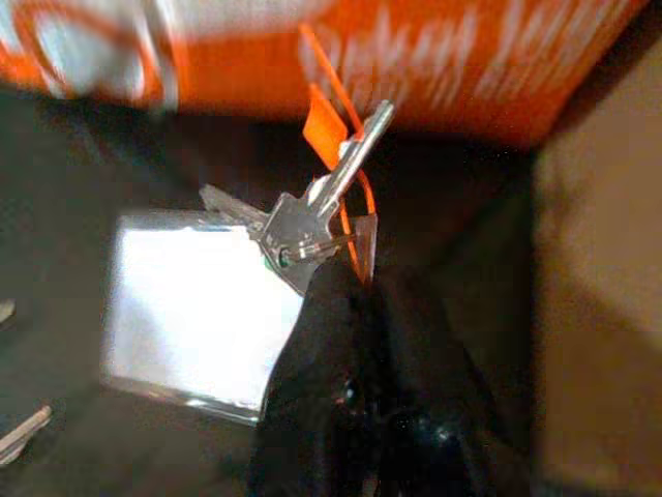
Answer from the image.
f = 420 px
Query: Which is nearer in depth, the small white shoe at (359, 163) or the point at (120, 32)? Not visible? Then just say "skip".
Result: skip
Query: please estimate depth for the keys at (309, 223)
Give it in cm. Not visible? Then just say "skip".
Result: roughly 10.3 cm
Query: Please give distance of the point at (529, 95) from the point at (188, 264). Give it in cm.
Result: roughly 12.9 cm
